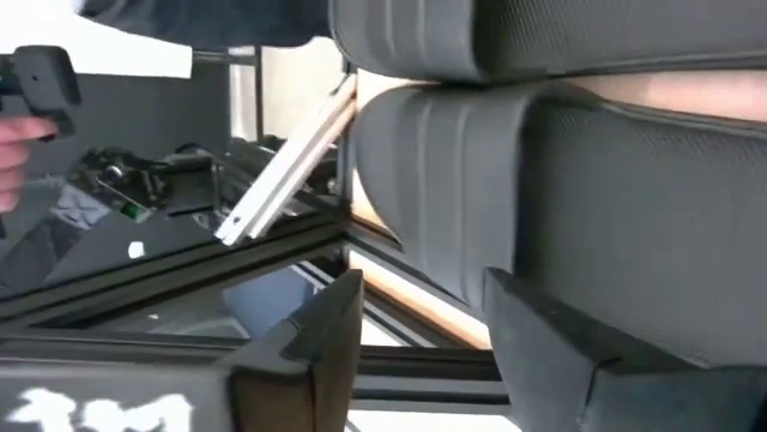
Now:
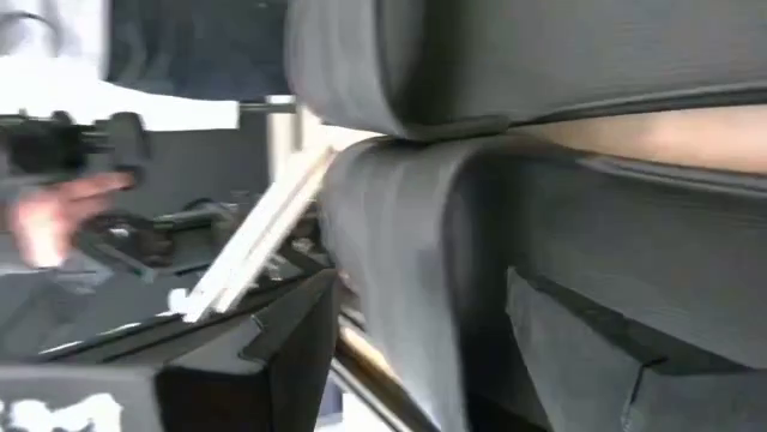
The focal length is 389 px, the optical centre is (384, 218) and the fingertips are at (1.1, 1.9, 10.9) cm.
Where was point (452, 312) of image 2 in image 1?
[515, 235]
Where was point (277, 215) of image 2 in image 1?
[304, 154]
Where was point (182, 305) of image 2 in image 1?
[219, 232]
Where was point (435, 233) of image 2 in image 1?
[511, 162]
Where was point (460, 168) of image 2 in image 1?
[528, 106]
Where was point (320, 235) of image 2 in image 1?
[331, 179]
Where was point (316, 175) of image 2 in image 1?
[339, 120]
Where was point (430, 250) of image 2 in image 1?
[504, 178]
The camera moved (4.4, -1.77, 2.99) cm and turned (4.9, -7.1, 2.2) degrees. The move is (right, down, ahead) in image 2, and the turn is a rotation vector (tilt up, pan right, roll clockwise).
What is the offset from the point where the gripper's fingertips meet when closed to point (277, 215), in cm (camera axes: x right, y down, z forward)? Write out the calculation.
In image 1: (304, 154)
Lens distortion: small
Corrected for the turn = (304, 154) rotated by (-4.9, 7.1, -2.2) degrees = (352, 191)
Shift in x = 352 - 277 = 75 px
Pixels from centre = 352 - 384 = -32 px
Depth = (focal length * move right - pixels from centre * move ahead) / shift = (389 * 4.4 - (-32) * 2.99) / 75 = (1711.6 - (-95.68)) / 75 = 1807.28 / 75 = 24.1 cm
Right of the camera = (x - centre x) * depth / focal length = (277 - 384) * 24.1 / 389 = -6.6 cm
Down from the camera = (y - centre y) * depth / focal length = (215 - 218) * 24.1 / 389 = -0.2 cm
Offset = (right, down, depth) - fingertips = (-6.6, -0.2, 24.1) - (1.1, 1.9, 10.9) = (-7.7, -2.1, 13.2) cm
Between the fingers? no
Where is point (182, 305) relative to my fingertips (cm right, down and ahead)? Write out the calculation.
In image 1: (219, 232)
Lens distortion: small
Corrected for the turn = (219, 232) rotated by (-4.9, 7.1, -2.2) degrees = (274, 269)
Shift in x = 274 - 182 = 92 px
Pixels from centre = 274 - 384 = -110 px
Depth = (focal length * move right - pixels from centre * move ahead) / shift = (389 * 4.4 - (-110) * 2.99) / 92 = (1711.6 - (-328.9)) / 92 = 2040.5 / 92 = 22.2 cm
Right of the camera ≈ -11.7 cm
Down from the camera ≈ 5.0 cm
Offset = (right, down, depth) - fingertips = (-11.7, 5.0, 22.2) - (1.1, 1.9, 10.9) = (-12.8, 3.1, 11.3) cm
Between the fingers? no
